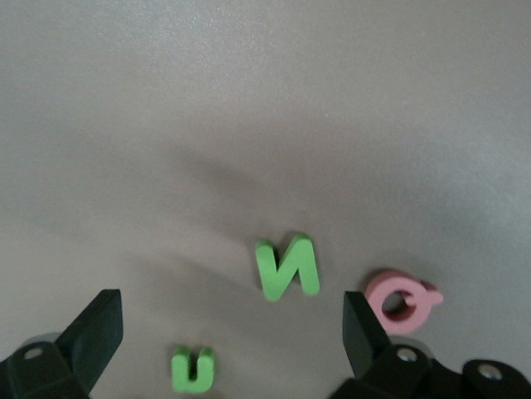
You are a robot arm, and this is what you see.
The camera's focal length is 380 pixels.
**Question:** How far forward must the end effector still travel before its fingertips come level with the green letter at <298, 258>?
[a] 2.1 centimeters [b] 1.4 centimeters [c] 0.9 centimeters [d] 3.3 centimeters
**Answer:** d

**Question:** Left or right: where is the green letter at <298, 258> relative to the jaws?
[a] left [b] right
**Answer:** b

